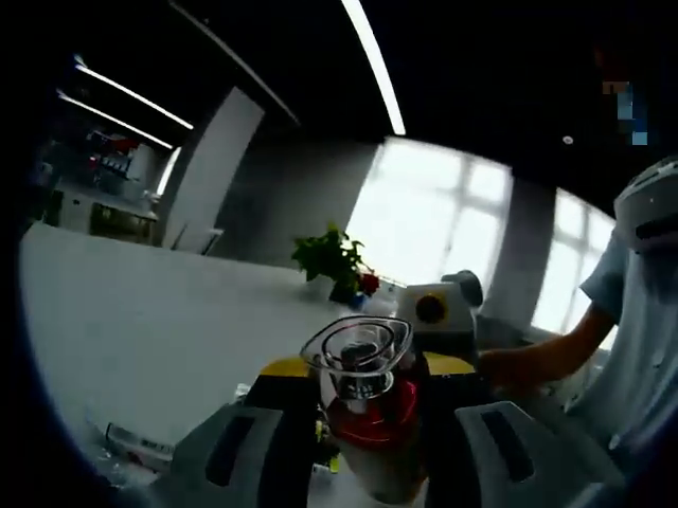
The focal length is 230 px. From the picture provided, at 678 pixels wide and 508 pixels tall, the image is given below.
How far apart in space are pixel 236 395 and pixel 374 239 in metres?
2.225

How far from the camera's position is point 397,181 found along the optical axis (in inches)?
94.98

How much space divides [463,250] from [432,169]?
0.977 metres

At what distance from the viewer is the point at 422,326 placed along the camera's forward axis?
18.1 cm

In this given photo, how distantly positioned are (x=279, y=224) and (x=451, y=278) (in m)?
2.687

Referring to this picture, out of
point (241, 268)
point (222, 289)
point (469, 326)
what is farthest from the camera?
point (241, 268)

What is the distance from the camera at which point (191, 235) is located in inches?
35.41

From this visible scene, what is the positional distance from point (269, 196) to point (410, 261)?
1964 millimetres

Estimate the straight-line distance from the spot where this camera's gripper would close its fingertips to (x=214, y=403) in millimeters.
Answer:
256

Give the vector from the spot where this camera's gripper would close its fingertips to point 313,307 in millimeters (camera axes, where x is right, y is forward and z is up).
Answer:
(-196, 773, -144)

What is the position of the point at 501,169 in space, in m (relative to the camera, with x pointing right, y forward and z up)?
(1.645, 2.097, 1.061)

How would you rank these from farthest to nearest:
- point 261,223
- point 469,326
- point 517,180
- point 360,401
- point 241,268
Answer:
point 261,223
point 517,180
point 241,268
point 469,326
point 360,401

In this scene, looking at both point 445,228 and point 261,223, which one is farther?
point 261,223

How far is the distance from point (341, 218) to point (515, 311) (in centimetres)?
215.6

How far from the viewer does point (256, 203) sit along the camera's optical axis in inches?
107.25

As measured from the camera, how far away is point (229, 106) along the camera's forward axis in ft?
5.820

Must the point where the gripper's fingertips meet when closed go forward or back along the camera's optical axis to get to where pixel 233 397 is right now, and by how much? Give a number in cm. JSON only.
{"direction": "forward", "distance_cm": 11.5}

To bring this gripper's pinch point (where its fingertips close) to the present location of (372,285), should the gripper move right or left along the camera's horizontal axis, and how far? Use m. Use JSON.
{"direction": "right", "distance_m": 0.075}

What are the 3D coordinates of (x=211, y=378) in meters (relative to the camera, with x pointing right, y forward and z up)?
(-0.232, 0.253, -0.182)

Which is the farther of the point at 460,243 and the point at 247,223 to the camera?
the point at 247,223

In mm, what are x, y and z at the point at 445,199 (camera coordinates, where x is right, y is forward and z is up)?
(920, 2269, 666)

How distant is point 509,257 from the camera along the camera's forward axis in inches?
77.72

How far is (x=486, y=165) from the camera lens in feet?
7.108

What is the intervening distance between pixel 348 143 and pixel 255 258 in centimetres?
188.2

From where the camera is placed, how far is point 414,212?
233.5 cm

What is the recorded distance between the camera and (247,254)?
2.687m

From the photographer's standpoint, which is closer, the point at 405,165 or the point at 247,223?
the point at 405,165
